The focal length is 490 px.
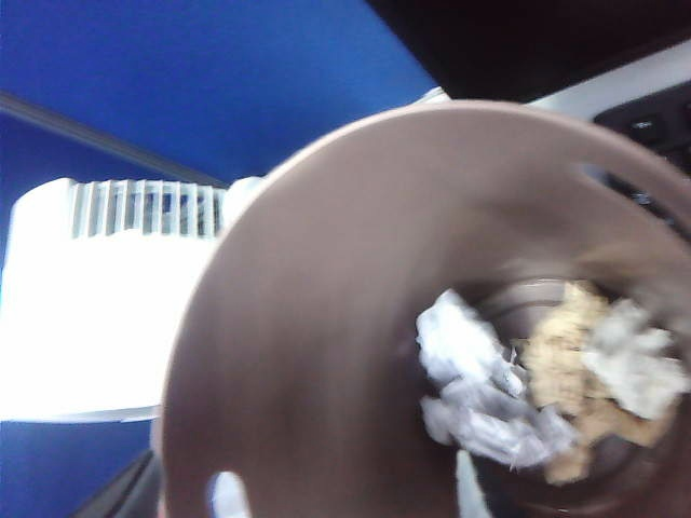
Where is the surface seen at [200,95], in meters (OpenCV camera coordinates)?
(-0.128, -0.137, 0.409)

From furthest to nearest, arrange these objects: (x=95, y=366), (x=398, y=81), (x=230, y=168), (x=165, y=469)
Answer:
1. (x=230, y=168)
2. (x=398, y=81)
3. (x=95, y=366)
4. (x=165, y=469)

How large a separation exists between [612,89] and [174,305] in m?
0.327

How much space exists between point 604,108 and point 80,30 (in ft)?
1.202

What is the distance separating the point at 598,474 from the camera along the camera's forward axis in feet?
1.089

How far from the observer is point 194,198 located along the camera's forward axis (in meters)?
0.324

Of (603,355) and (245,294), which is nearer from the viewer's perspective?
(245,294)

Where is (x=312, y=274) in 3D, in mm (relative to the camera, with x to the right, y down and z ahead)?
(-21, 7, 243)

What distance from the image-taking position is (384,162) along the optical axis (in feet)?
0.638

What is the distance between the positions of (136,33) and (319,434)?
0.978 feet

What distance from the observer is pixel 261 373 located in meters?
0.235

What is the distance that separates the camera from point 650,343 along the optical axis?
1.014 feet

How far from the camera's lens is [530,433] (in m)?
0.336

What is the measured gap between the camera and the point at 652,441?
1.035 feet

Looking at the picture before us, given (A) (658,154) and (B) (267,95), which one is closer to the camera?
(A) (658,154)

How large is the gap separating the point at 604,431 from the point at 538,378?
0.052m

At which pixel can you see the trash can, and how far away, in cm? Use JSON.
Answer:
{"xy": [324, 312], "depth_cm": 26.3}

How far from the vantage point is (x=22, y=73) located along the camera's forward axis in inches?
14.54
